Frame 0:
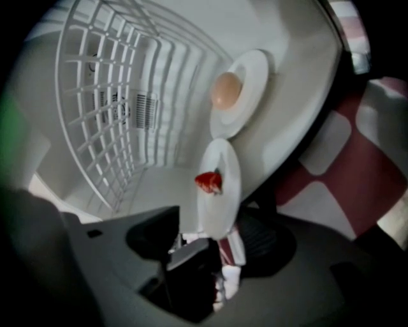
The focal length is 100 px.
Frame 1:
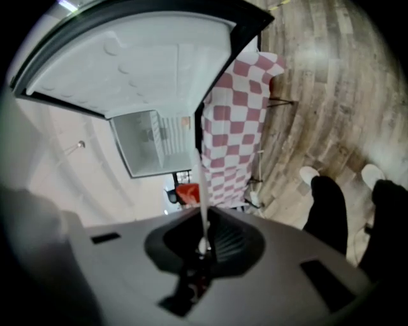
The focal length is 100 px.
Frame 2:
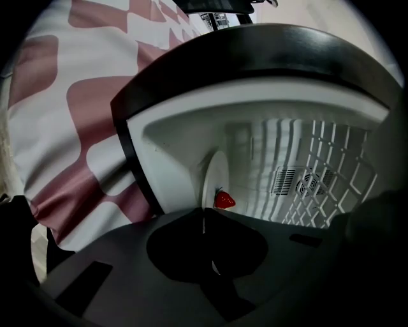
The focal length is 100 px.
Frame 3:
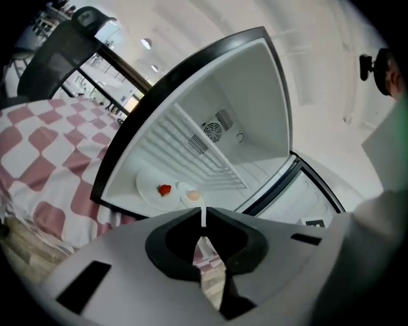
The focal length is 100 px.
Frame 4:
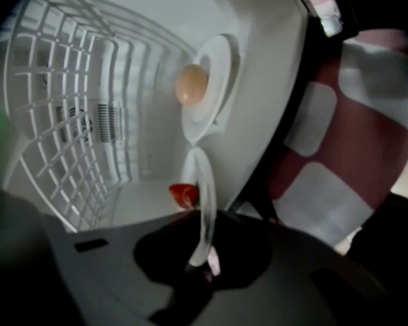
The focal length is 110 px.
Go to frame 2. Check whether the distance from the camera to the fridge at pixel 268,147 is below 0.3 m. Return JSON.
{"value": true}
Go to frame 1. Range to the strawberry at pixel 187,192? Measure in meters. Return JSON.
{"value_m": 0.134}
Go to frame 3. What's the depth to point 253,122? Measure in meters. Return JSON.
{"value_m": 0.316}
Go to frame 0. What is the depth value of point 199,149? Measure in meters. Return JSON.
{"value_m": 0.281}
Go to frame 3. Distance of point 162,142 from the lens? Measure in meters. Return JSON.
{"value_m": 0.315}
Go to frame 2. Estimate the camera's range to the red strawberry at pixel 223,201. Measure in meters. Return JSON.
{"value_m": 0.148}
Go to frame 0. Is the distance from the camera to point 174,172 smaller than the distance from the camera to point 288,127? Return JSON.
{"value": false}
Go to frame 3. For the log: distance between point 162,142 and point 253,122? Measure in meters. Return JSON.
{"value_m": 0.333}
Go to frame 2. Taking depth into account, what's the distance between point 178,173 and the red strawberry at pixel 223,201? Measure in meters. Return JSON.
{"value_m": 0.099}
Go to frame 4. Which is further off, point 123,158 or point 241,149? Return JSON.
{"value": "point 123,158"}
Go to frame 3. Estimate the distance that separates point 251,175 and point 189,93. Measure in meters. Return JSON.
{"value_m": 0.366}
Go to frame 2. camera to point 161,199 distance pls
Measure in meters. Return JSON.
{"value_m": 0.074}
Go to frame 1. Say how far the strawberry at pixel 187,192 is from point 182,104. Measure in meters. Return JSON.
{"value_m": 0.331}
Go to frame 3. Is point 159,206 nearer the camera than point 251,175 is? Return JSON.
{"value": true}
